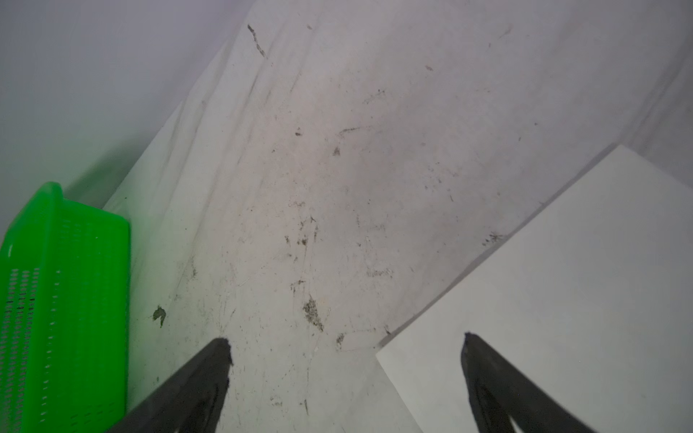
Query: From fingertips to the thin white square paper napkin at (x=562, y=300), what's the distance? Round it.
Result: Distance is 14 cm.
